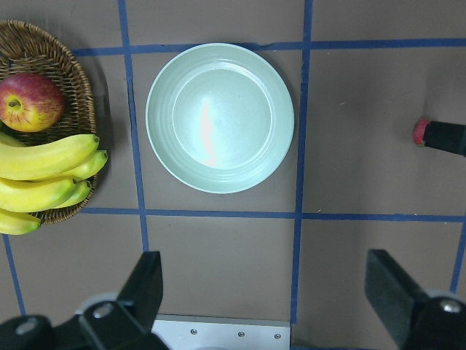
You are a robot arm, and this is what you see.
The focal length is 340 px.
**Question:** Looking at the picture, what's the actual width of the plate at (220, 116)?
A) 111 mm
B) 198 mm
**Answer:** B

